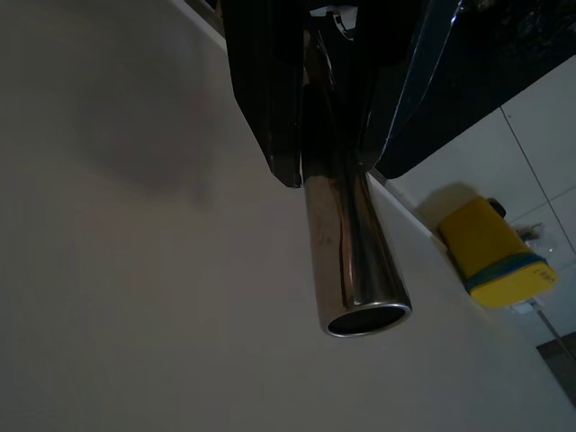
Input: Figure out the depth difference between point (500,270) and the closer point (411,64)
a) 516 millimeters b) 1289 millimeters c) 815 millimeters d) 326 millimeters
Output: c) 815 millimeters
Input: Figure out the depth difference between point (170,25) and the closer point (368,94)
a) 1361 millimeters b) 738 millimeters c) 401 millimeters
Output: c) 401 millimeters
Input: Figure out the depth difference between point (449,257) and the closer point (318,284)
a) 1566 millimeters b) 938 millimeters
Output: b) 938 millimeters
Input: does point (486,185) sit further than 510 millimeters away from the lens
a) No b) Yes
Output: b) Yes
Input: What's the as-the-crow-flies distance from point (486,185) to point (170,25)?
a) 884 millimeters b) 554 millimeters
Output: a) 884 millimeters
